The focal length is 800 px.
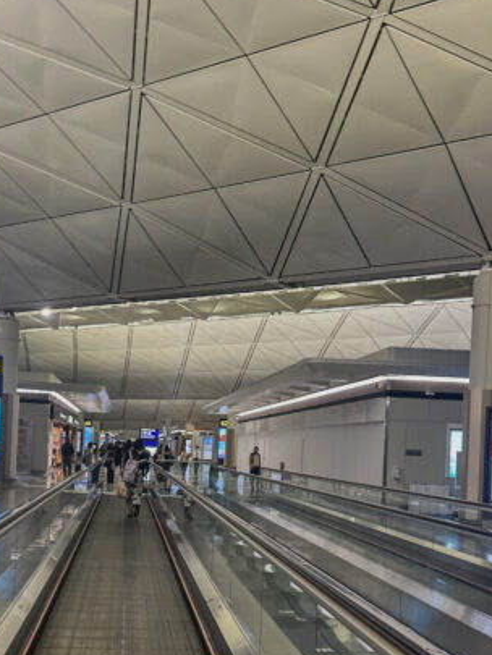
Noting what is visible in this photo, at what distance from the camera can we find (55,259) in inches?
1039

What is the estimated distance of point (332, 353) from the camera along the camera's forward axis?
185ft

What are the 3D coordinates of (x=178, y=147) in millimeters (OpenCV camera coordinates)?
(-1656, -4257, 20159)

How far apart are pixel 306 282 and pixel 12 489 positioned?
42.5 ft

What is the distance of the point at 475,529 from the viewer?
10.8 metres

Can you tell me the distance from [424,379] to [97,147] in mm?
12878

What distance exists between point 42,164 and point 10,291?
872cm

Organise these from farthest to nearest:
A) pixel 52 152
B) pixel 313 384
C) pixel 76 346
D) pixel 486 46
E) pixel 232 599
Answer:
pixel 76 346 → pixel 313 384 → pixel 52 152 → pixel 486 46 → pixel 232 599

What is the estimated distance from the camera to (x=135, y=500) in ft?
65.4

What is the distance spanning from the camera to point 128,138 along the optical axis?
66.0 feet

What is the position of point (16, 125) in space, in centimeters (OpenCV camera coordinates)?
(-556, -480, 2000)

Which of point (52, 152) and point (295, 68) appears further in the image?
point (52, 152)

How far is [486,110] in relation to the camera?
17195 millimetres

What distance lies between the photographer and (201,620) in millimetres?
8959

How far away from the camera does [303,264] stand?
24193 millimetres

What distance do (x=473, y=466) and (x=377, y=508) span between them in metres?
6.65

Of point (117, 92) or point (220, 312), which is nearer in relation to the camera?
point (117, 92)

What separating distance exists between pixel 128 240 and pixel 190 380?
4194 centimetres

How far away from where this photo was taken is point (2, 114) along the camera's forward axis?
1957 cm

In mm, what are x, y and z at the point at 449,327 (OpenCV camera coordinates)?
(12847, 161, 51985)

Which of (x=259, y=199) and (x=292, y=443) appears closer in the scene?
(x=259, y=199)

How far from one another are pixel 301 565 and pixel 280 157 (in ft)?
49.6

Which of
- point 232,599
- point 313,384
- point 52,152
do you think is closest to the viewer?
point 232,599
